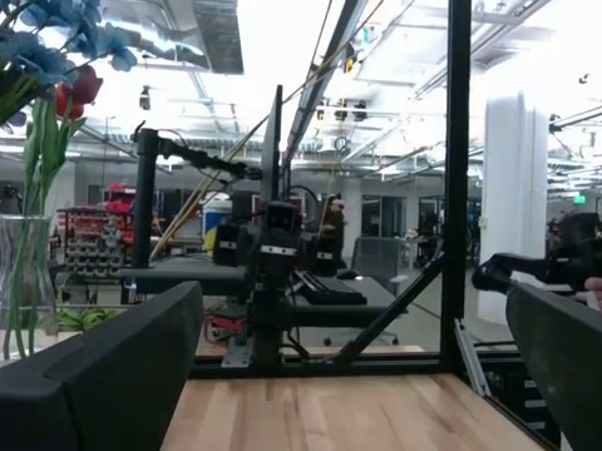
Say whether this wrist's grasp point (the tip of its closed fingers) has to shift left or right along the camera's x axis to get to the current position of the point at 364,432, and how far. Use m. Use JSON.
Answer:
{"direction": "right", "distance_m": 0.054}

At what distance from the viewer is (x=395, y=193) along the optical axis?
430.8cm

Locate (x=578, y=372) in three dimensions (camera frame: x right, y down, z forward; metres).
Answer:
(0.056, 0.030, 0.078)

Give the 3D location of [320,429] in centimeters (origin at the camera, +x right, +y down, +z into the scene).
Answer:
(2.2, 22.5, 44.4)

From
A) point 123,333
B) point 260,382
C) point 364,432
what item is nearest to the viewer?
point 123,333

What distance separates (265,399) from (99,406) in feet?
1.56

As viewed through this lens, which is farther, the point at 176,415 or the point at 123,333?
the point at 176,415

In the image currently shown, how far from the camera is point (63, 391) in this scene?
0.06 metres

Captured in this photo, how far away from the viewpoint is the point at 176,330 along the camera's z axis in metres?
0.09

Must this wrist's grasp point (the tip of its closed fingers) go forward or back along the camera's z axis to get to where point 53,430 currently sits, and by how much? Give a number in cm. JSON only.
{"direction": "back", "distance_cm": 5.3}

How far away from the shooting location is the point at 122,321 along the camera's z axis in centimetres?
8.1

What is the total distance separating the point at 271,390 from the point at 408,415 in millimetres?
175

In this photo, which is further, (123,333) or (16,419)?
(123,333)

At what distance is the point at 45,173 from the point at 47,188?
0.02m

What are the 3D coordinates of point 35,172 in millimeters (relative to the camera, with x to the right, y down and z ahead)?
(-275, -55, 433)

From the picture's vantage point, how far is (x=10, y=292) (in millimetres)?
399

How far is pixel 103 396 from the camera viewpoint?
66 mm

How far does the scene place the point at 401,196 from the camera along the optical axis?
14.084ft

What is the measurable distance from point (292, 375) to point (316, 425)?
0.12 meters

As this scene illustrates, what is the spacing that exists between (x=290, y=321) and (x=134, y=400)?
25.37 inches

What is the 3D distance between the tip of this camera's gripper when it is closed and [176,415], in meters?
0.44

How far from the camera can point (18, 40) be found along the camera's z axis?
10.95 inches

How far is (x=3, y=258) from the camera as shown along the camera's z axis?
0.40 m

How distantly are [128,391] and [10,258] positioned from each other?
0.41 metres

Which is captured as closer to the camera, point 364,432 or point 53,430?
point 53,430

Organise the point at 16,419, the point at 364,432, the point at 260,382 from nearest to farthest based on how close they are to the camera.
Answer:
the point at 16,419
the point at 364,432
the point at 260,382

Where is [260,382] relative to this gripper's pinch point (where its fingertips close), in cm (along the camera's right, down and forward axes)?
(-7.0, 19.3, 44.1)
